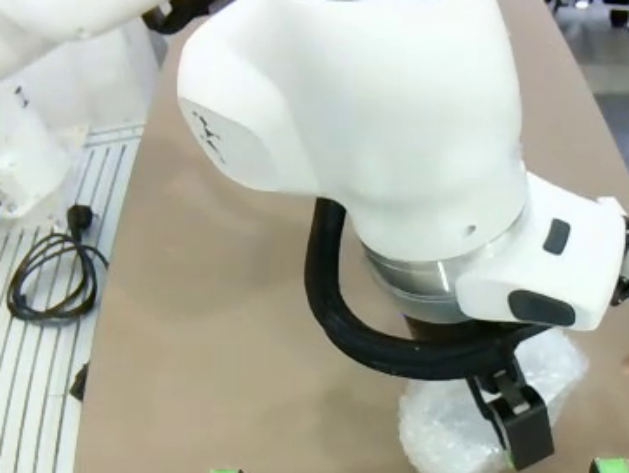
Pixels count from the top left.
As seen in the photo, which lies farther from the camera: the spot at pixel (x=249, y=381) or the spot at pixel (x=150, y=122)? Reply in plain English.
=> Of the spot at pixel (x=249, y=381) and the spot at pixel (x=150, y=122), the one with the larger depth is the spot at pixel (x=150, y=122).
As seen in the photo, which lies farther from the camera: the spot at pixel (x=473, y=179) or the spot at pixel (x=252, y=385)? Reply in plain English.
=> Of the spot at pixel (x=473, y=179) and the spot at pixel (x=252, y=385), the one with the larger depth is the spot at pixel (x=252, y=385).
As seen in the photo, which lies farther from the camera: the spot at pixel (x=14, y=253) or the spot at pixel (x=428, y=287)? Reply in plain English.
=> Of the spot at pixel (x=14, y=253) and the spot at pixel (x=428, y=287), the one with the larger depth is the spot at pixel (x=14, y=253).
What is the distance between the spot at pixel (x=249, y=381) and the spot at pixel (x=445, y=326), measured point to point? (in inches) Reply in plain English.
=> The distance separating the spot at pixel (x=249, y=381) and the spot at pixel (x=445, y=326) is roughly 11.8 in.
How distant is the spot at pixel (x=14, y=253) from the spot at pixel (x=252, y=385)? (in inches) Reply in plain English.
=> The vector from the spot at pixel (x=252, y=385) to the spot at pixel (x=14, y=253) has a length of 22.1 in.
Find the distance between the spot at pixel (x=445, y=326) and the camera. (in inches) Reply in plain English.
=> The camera sees the spot at pixel (x=445, y=326) at a depth of 12.3 in.
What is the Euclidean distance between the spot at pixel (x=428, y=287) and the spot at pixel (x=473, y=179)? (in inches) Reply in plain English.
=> distance from the spot at pixel (x=428, y=287) to the spot at pixel (x=473, y=179) is roughly 2.5 in
